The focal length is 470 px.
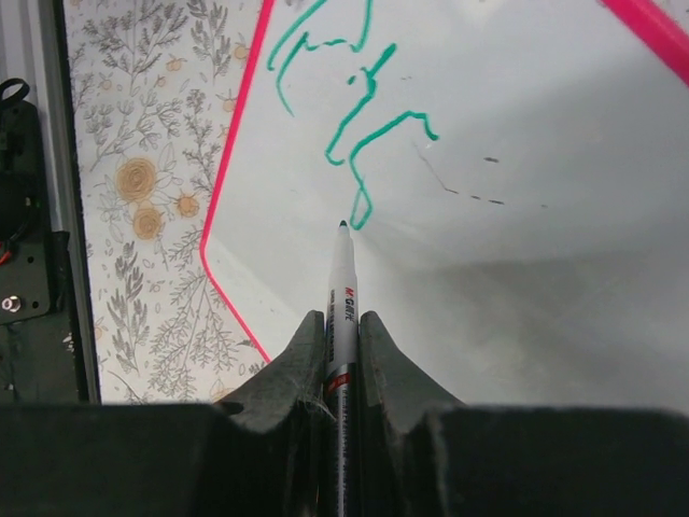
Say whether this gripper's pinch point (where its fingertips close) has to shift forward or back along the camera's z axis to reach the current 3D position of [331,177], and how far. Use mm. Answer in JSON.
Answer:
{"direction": "forward", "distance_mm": 55}

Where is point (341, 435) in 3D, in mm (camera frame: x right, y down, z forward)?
(-1, 39, 102)

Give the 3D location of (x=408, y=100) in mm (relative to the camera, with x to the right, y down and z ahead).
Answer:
(22, -54, 160)

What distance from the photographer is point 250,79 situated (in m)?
0.214

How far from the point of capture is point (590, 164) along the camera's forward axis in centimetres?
12.6

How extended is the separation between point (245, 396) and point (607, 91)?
0.112 meters

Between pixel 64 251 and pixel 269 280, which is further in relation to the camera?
pixel 64 251

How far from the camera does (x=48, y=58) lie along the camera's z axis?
0.438 metres

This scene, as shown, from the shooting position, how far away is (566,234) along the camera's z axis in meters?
0.139

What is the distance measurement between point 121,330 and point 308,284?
0.222 m

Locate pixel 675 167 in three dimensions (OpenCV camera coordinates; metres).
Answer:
(0.081, -0.022, 0.113)

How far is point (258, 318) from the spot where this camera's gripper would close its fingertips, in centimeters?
18.6

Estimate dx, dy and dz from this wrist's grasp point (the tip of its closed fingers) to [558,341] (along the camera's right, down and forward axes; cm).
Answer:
(7.2, 0.8, 0.6)

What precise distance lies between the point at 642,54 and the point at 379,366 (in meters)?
0.094

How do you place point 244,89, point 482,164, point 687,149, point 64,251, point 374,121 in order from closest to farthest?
point 687,149, point 482,164, point 374,121, point 244,89, point 64,251

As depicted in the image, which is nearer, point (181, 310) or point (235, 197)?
point (235, 197)

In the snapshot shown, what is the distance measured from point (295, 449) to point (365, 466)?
27 mm

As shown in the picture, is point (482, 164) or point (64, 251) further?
point (64, 251)

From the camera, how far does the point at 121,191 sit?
0.407 metres

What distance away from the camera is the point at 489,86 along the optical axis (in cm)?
13.8

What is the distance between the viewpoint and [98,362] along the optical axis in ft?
1.290

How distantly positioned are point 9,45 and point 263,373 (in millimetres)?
519

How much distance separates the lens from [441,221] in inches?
6.73

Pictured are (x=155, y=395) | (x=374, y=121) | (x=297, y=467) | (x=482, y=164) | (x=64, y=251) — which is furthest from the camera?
(x=64, y=251)

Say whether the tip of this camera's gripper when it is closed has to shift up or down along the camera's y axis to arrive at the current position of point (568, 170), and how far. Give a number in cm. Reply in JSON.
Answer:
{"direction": "up", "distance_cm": 4.5}

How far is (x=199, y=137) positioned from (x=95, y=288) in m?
0.159

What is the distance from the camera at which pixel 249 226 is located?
27.5 centimetres
